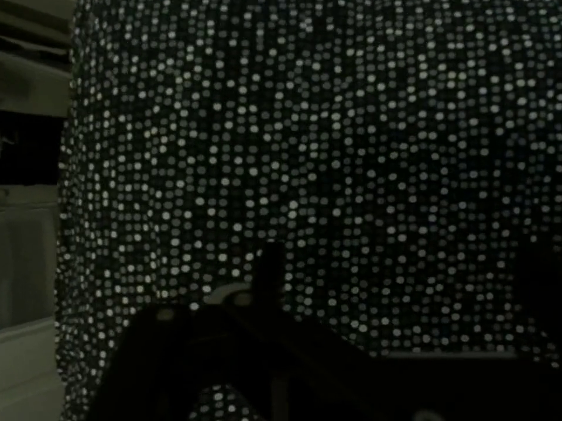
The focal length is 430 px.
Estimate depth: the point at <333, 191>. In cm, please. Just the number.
26.2
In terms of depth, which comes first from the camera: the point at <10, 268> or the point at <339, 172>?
point at <339, 172>
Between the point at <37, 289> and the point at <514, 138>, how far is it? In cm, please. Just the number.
136.5
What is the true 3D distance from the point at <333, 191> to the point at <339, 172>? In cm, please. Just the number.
1.2
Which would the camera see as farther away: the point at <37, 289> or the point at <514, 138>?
point at <37, 289>
